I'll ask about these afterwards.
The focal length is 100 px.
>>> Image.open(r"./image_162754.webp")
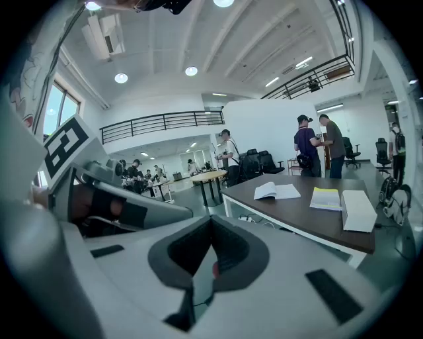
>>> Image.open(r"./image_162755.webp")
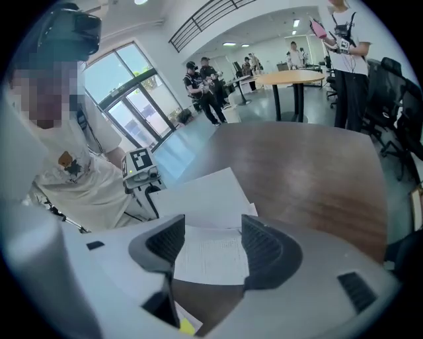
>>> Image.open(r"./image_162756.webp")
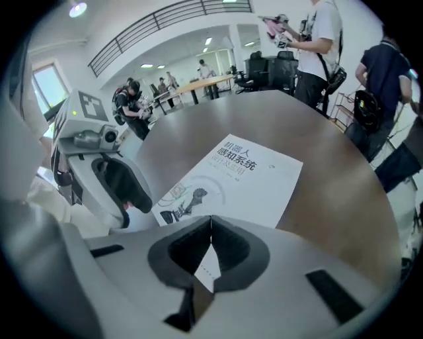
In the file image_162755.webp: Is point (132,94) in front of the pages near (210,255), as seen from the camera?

no

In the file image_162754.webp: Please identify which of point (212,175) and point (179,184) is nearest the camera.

point (212,175)

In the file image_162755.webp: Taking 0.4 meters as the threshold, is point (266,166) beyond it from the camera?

no

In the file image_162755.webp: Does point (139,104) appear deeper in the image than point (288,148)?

yes

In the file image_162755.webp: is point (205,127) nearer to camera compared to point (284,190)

no

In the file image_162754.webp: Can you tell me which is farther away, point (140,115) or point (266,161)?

point (140,115)

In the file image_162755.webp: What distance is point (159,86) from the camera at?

~3.25 meters

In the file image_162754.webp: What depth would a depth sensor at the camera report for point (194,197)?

~3.37 meters

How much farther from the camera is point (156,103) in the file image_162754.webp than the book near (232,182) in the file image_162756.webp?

3.86 meters

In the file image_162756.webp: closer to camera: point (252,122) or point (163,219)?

point (163,219)

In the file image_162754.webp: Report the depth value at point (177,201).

~3.28 meters

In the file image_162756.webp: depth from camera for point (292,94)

~1.26 meters

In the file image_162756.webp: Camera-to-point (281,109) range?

~0.31 meters

